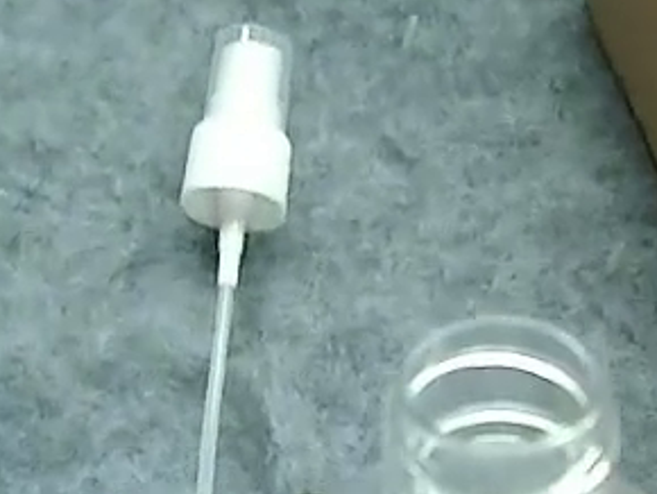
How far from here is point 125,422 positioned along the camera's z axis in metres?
0.222

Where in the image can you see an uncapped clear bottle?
(499, 440)

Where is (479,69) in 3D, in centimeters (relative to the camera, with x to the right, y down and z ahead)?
(3.7, -4.3, 25.2)

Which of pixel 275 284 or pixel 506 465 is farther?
pixel 275 284

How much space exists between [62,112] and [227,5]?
0.047 meters

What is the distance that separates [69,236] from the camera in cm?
23.8

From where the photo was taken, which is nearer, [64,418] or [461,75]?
[64,418]

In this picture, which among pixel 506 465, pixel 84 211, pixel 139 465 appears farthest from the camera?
pixel 84 211

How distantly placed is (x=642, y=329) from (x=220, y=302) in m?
0.095

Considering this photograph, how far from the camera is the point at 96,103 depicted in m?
0.249

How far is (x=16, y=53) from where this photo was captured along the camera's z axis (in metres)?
0.253

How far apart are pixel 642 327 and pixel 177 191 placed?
111 millimetres

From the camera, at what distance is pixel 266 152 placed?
0.223 metres

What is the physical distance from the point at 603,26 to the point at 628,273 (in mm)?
61

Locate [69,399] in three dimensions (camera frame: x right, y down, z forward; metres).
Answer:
(-0.055, 0.033, 0.224)

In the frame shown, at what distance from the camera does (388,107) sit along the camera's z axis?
9.76 inches

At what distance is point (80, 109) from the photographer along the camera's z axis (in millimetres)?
248

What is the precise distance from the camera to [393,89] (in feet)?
0.819
